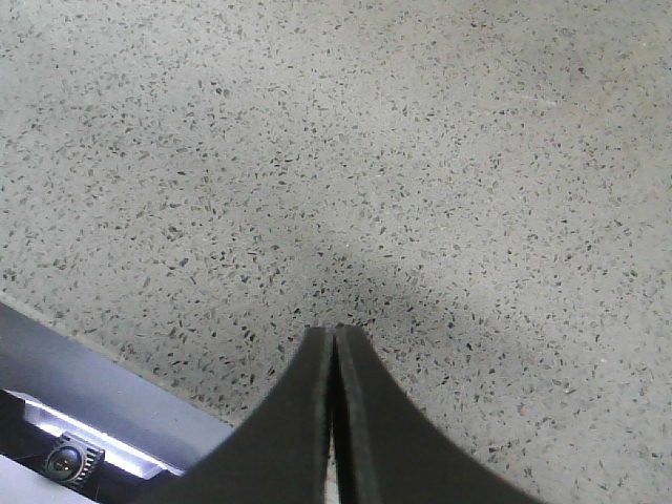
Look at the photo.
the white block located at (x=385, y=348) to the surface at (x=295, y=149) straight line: no white block in view
table position in the image: (x=420, y=158)
